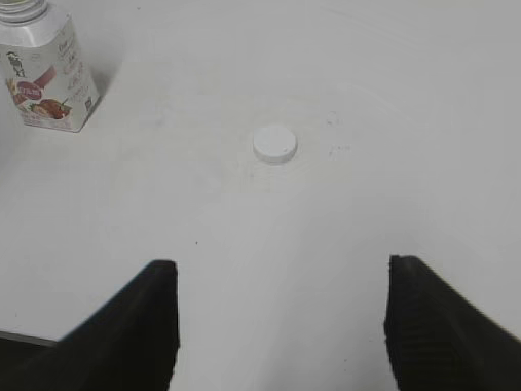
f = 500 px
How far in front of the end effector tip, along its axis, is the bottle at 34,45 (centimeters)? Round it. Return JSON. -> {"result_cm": 26}
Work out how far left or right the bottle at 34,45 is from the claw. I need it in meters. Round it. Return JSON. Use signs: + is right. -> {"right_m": -0.17}
